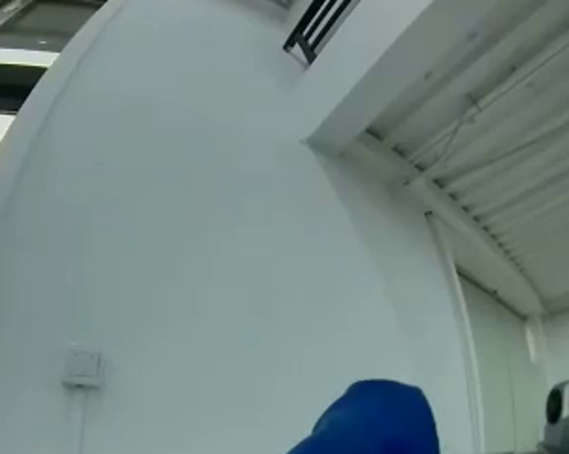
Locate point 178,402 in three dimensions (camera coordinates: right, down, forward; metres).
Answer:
(-0.245, 0.426, 0.570)

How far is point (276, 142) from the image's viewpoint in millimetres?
1438

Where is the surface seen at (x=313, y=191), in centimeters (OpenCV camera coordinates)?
(13.6, -16.7, 142.0)

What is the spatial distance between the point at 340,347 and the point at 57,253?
3.298 ft

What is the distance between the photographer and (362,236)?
4.985ft

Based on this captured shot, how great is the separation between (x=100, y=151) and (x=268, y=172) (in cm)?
67.9

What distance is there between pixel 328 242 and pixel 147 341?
902mm

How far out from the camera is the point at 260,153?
131.2 centimetres

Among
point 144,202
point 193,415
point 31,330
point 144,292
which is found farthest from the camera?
point 144,202

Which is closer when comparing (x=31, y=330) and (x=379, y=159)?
(x=31, y=330)

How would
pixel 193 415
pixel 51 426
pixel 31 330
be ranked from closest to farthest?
pixel 51 426 → pixel 31 330 → pixel 193 415

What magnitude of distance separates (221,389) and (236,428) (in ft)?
0.401

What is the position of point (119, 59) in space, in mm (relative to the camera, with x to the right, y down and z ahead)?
(-670, -819, 1145)

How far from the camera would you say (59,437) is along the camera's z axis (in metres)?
0.348

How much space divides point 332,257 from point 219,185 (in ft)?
1.849

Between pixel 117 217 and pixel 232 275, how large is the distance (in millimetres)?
394

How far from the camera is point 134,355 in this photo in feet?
1.844

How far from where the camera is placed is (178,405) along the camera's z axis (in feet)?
1.853

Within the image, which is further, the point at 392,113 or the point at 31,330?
the point at 392,113

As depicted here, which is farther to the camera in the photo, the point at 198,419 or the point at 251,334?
the point at 251,334

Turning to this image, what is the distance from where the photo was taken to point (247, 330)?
816mm

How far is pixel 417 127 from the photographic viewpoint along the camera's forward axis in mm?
1726

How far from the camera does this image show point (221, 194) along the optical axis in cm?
103.2
